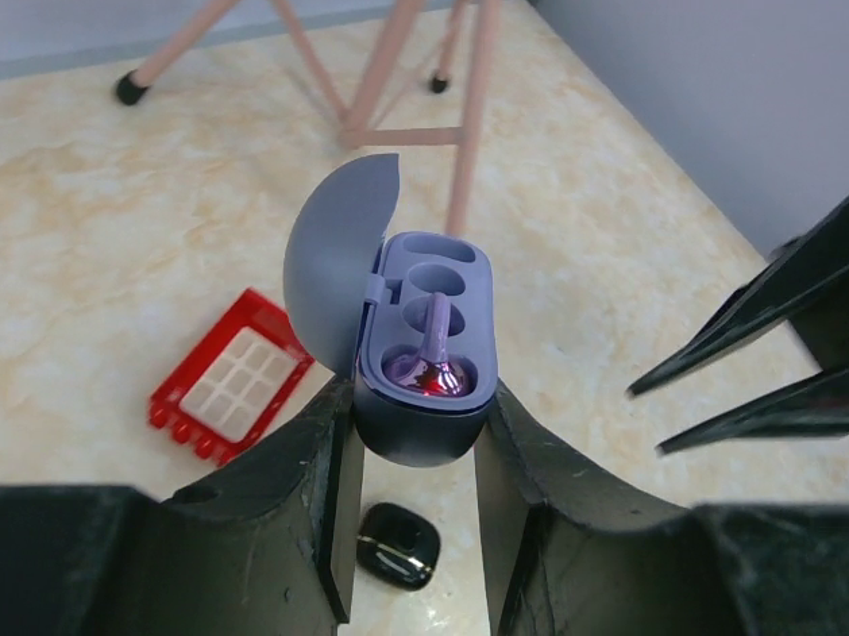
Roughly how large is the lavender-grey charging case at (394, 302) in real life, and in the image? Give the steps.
Real size ≈ 5.9 cm
Opposite edges: (320, 184), (478, 434)
Apparent size = √((478 - 320)² + (434 - 184)²) = 296 px
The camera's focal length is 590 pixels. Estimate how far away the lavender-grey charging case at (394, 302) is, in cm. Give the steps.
Distance from the camera = focal length · real size / apparent size = 590 · 5.9 / 296 = 11.8 cm
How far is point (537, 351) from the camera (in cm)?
50.0
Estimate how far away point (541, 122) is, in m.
0.670
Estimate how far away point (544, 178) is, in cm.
62.0
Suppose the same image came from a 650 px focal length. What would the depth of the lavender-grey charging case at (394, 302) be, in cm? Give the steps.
Distance from the camera = focal length · real size / apparent size = 650 · 5.9 / 296 = 13.0 cm
